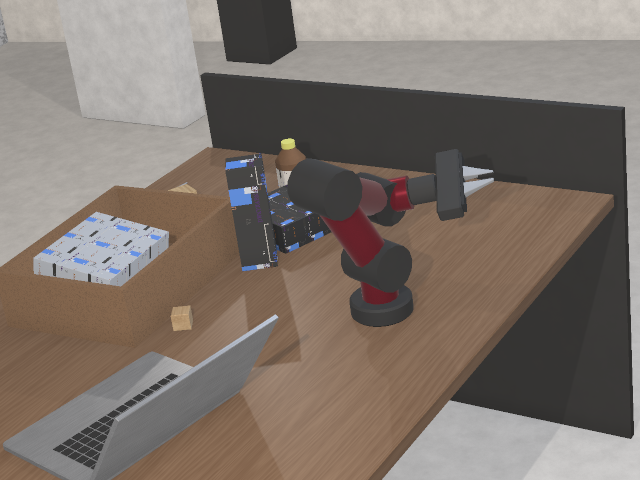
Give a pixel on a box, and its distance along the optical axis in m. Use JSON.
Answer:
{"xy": [251, 212], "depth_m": 2.611}

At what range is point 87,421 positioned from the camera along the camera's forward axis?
221.6 cm

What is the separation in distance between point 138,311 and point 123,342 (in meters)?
0.065

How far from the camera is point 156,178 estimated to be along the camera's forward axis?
4836 mm

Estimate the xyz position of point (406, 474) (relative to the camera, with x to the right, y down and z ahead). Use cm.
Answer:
(19.7, 53.5, 305.0)

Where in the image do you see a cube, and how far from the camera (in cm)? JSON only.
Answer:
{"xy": [181, 318], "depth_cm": 246.7}

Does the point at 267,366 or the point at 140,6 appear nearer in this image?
the point at 267,366

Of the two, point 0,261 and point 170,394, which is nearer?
point 170,394

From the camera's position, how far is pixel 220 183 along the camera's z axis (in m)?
3.085

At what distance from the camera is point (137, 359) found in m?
2.379

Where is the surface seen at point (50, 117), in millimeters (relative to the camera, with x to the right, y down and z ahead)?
(-1126, -512, 5585)

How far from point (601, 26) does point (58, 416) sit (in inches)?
152.46

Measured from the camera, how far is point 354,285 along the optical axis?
2.553m

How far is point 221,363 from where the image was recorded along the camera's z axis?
2062 mm

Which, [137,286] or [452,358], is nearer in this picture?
[452,358]

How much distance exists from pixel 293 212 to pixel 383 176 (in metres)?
0.337

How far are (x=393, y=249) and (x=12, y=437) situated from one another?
72.3cm

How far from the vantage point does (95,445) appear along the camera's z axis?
7.042 feet

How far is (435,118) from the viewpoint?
9.703 feet
